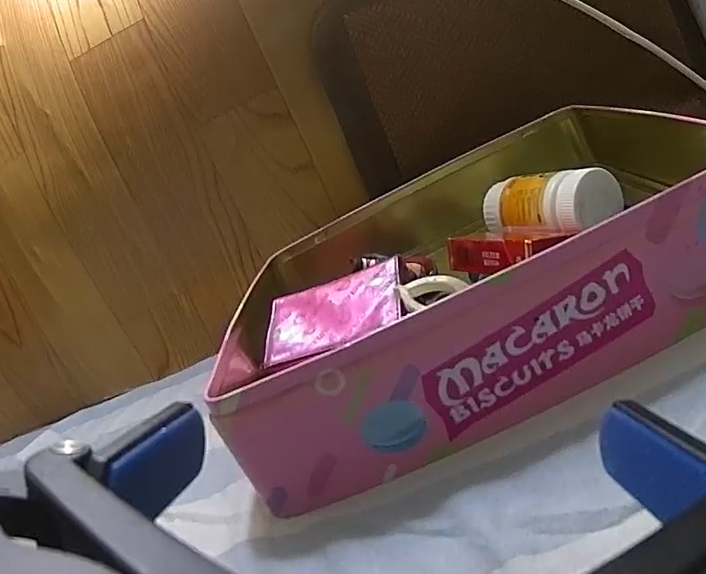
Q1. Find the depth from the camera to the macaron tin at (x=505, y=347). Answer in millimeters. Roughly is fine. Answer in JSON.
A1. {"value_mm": 262}

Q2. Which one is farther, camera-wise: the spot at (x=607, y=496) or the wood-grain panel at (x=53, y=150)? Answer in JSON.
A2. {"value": "wood-grain panel at (x=53, y=150)"}

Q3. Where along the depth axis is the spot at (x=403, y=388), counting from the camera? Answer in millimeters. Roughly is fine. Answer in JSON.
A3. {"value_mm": 269}

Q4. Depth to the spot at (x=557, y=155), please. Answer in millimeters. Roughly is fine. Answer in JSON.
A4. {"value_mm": 519}

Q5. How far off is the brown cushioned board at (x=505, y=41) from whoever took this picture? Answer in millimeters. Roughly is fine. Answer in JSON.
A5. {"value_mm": 531}

